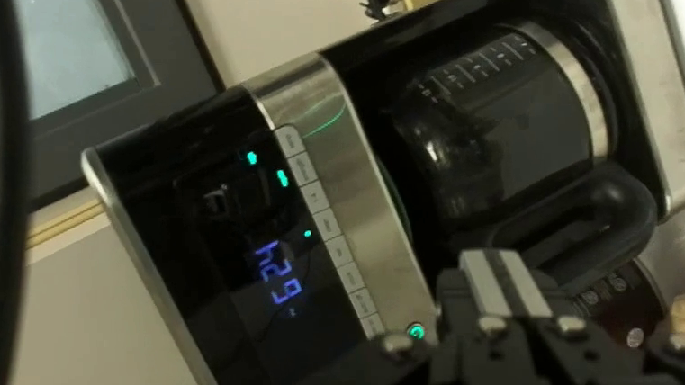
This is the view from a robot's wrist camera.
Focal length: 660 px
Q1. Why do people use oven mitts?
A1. People use oven mitts to protect their hands from hot dishes.

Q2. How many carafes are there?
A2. There is one carafe.

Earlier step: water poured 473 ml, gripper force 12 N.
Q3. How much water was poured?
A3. 473 ml

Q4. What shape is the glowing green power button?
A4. The glowing green power button is round.

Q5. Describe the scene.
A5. A black and silver coffeemaker appears tilted in the view, with a dark carafe sitting inside it. Its front panel has blue digits, green lights and a line of silver buttons. Part of a dark gripper shows at the bottom edge.

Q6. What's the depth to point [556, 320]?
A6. approximately 13.0 cm

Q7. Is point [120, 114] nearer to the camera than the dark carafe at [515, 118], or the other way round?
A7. the dark carafe at [515, 118]

